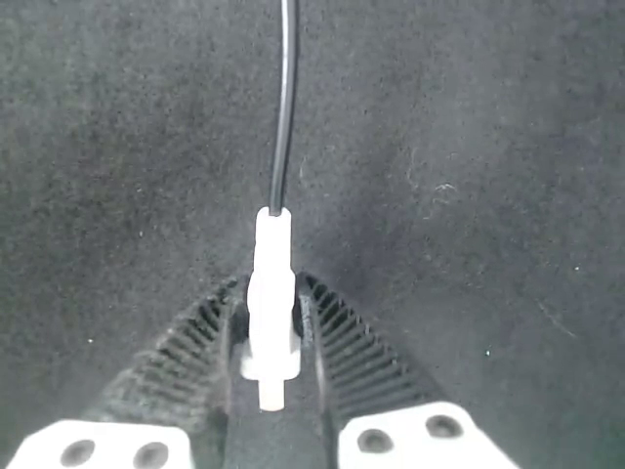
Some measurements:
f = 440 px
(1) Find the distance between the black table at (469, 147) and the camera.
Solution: Around 0.146 m.
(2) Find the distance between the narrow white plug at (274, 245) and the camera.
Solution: Around 0.113 m.
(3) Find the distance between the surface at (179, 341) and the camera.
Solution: Around 0.097 m.
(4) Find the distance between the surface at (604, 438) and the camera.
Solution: Around 0.160 m.
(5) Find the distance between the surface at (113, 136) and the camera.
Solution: Around 0.145 m.
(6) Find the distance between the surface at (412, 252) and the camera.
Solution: Around 0.151 m.
